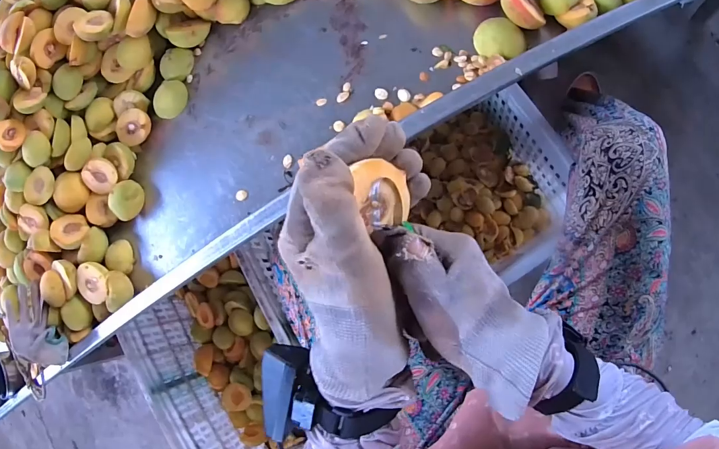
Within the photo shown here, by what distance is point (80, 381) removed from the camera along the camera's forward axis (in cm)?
98.2

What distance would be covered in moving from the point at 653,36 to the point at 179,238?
1083mm

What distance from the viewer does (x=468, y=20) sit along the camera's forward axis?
0.452 metres

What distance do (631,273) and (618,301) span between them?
0.033 meters

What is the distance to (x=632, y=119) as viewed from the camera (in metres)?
0.352

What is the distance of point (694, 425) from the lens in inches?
8.01

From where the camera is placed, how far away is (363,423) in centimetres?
25.4

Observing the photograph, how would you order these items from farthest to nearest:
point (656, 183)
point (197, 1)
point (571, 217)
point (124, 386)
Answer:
1. point (124, 386)
2. point (197, 1)
3. point (571, 217)
4. point (656, 183)

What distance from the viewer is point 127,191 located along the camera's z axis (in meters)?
0.520

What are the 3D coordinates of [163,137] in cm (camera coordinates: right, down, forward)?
(-29.5, -13.3, 55.1)

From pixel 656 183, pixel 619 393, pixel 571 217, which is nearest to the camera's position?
pixel 619 393

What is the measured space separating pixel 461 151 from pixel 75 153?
0.668 m

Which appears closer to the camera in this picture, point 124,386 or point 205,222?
point 205,222

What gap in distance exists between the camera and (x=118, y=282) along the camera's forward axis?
49.7 cm

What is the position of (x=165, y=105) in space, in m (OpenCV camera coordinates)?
(-0.284, -0.177, 0.530)

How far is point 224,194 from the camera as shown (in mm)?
506

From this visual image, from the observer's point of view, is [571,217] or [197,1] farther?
[197,1]

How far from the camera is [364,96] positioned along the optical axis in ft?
1.541

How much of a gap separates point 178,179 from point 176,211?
0.044 m

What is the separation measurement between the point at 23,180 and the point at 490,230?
791 mm

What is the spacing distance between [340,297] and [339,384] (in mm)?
58

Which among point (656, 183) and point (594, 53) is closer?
point (656, 183)

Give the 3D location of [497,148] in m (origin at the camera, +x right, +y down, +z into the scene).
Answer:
(0.255, -0.143, 0.712)
